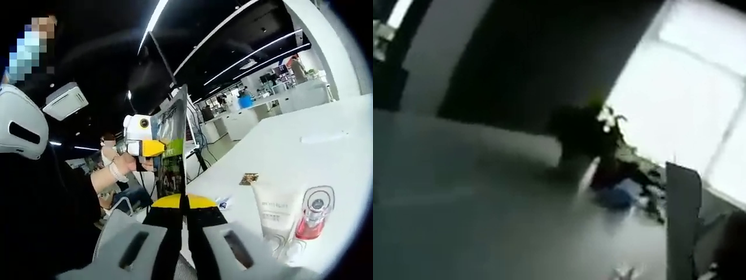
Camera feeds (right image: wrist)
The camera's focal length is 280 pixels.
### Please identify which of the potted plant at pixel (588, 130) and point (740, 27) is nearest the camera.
The potted plant at pixel (588, 130).

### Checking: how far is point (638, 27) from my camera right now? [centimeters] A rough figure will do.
248 cm.

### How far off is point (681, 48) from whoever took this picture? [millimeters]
2307 mm.

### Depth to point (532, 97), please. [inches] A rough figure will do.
113 in.

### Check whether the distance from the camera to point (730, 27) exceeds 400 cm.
No.

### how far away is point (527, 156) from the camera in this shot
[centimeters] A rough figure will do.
125 cm.

